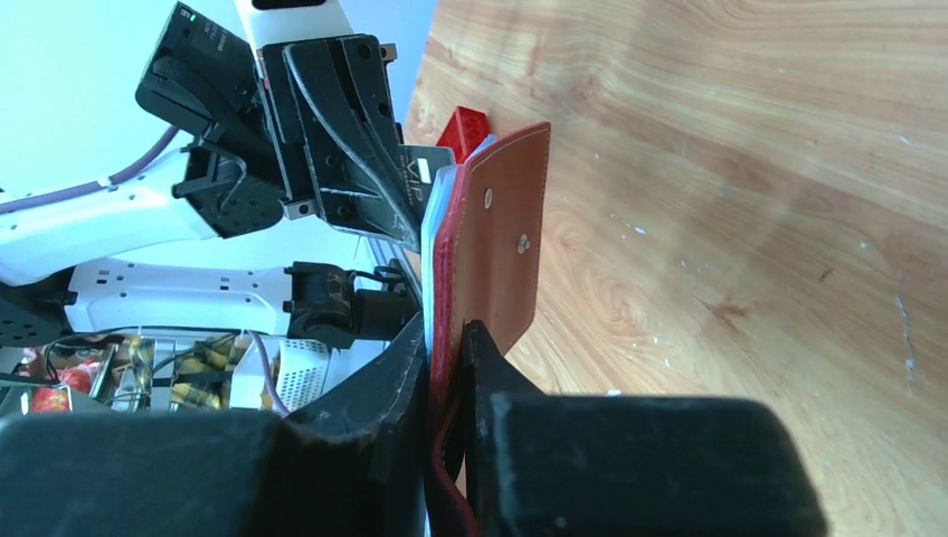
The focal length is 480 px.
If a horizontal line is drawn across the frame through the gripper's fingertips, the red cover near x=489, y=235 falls above it.
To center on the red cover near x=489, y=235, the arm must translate right.
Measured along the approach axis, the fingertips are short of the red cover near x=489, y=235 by 0.9 in.
